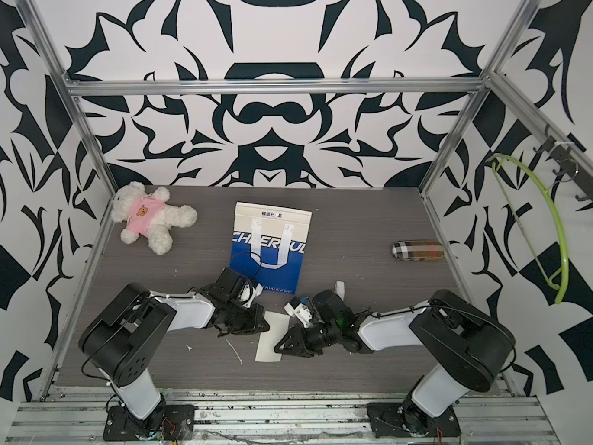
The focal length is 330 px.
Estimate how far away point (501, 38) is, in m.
0.855
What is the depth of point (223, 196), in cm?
124.9
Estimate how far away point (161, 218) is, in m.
1.038
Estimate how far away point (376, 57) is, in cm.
89.8
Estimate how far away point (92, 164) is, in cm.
113.3
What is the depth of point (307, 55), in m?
0.898
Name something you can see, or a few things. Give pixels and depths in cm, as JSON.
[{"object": "green clothes hanger", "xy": [551, 280], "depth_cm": 71.2}]
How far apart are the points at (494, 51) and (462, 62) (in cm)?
7.5
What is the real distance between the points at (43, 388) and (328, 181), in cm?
109.3
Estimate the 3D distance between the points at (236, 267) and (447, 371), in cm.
52.3
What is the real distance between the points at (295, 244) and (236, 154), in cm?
45.9
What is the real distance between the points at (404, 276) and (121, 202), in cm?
91.9
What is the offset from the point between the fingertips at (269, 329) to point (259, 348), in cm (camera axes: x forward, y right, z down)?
-3.1, -2.5, 4.0
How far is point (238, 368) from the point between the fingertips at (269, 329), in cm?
12.7
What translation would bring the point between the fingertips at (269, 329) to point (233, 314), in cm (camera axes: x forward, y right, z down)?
-10.1, -9.1, -6.8
